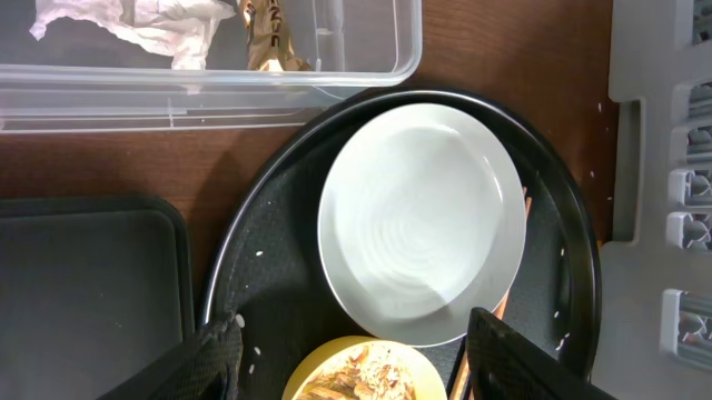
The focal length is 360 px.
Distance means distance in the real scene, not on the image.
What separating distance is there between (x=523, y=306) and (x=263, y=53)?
0.314 meters

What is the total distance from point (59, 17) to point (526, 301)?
0.417m

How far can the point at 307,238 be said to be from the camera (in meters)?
0.268

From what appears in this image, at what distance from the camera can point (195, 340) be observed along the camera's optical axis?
74mm

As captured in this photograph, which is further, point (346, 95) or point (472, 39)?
point (472, 39)

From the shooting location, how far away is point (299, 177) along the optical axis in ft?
0.871

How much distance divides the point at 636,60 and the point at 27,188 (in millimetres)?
527

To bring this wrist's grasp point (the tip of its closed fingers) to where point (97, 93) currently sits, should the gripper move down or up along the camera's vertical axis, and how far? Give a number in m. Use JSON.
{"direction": "up", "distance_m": 0.087}

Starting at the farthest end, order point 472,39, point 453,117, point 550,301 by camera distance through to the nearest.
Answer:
point 550,301
point 472,39
point 453,117

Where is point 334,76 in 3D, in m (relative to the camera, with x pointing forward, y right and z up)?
(0.170, -0.010, 0.059)

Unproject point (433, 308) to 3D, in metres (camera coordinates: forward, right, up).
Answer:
(0.306, 0.065, -0.091)

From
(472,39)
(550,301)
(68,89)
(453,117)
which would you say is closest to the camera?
(68,89)

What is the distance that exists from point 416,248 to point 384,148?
8.7cm

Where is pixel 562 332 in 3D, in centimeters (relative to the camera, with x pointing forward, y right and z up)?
(36.2, 20.8, -13.3)

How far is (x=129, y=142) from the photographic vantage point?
9.02 inches

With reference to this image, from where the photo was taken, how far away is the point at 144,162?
0.232m

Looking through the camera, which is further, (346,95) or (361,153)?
(361,153)

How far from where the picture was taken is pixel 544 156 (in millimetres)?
335

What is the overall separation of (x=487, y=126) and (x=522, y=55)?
0.307 ft

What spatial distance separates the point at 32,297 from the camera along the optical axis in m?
0.207

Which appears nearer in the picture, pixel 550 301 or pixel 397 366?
pixel 397 366

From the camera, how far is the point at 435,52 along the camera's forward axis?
0.314m

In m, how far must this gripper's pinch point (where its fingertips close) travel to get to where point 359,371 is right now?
0.184

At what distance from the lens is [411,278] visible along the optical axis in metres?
0.299

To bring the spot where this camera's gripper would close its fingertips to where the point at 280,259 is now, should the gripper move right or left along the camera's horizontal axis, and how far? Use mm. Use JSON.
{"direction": "left", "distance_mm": 53}

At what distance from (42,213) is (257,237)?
12.4cm

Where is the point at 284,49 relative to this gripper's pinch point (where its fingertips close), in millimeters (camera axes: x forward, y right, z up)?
(112, -40, 121)
